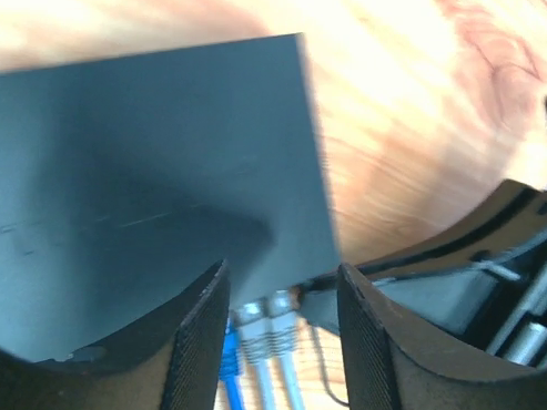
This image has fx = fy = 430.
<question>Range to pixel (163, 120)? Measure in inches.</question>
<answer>5.9 in</answer>
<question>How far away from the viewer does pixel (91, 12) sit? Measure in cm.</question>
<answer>15.9 cm</answer>
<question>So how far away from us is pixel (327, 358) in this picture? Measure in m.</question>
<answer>0.221 m</answer>
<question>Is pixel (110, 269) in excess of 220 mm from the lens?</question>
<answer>no</answer>
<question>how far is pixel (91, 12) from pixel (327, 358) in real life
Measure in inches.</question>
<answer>7.4 in</answer>
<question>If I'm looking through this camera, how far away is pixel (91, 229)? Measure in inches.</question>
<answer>5.6 in</answer>
